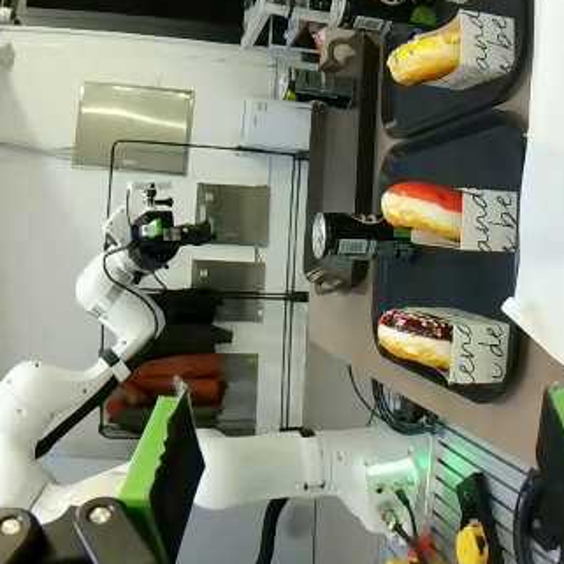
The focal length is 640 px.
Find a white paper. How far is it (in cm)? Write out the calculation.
Position in the image: (489, 211)
Opposite edges: (489, 190), (489, 252)
Size in the image = 252 - 190 = 62 px
Actual size: about 4.9 cm
Depth = focal length * actual size / size in the image = 640 * 4.9 / 62 = 50.6 cm
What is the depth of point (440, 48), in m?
0.532
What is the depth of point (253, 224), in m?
3.132
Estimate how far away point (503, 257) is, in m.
0.515
